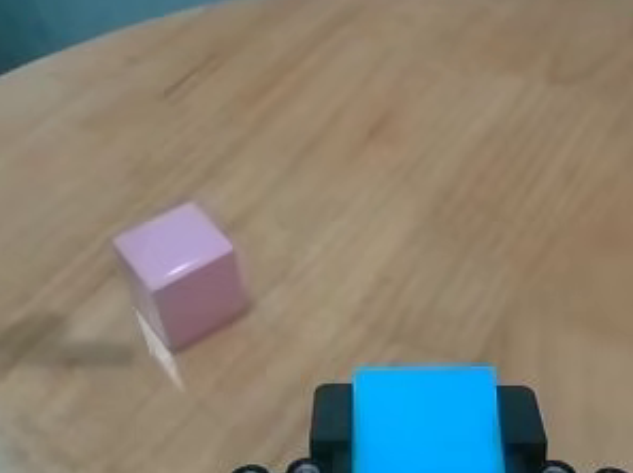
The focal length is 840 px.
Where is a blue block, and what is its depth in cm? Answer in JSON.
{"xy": [427, 465], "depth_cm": 14.8}
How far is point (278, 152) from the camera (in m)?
0.360
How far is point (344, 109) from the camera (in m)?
0.382
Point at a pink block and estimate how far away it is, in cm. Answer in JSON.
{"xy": [177, 256], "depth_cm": 27.0}
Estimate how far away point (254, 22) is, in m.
0.446
